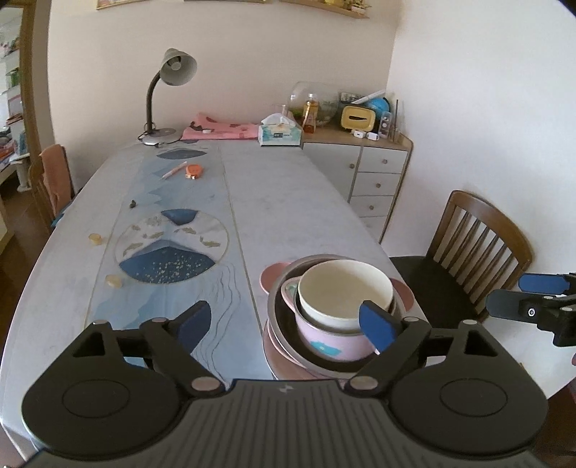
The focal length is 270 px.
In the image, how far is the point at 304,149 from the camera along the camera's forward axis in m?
1.083

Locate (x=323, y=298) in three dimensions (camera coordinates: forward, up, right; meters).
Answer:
(0.294, -0.065, 0.042)

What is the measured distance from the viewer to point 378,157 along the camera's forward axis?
1.203 m

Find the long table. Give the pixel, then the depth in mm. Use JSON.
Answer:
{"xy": [281, 201], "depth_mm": 687}

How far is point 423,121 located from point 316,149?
581 mm

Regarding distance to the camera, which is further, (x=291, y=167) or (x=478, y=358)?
(x=291, y=167)

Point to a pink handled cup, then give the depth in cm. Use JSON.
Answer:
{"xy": [331, 341], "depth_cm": 26.8}

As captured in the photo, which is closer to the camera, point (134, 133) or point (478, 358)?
point (478, 358)

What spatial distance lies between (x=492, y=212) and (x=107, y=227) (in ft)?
3.982

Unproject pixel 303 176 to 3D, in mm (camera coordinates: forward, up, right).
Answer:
(826, 197, 56)

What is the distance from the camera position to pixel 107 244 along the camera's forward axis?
486 millimetres

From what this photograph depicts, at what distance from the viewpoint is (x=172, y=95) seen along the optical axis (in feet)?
3.531

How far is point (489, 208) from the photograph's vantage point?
794mm

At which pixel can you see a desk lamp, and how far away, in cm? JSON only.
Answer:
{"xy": [179, 70], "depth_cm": 79.1}

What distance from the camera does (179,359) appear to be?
0.228ft

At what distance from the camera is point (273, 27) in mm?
990

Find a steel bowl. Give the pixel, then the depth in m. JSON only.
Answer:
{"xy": [279, 317], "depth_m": 0.310}

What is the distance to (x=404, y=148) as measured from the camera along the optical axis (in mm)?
1220

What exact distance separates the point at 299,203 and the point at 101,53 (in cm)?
120.1

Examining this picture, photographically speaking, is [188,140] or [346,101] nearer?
[188,140]

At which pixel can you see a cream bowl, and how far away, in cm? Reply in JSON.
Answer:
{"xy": [343, 288], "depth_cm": 30.7}

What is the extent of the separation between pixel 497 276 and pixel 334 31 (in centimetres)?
134.0
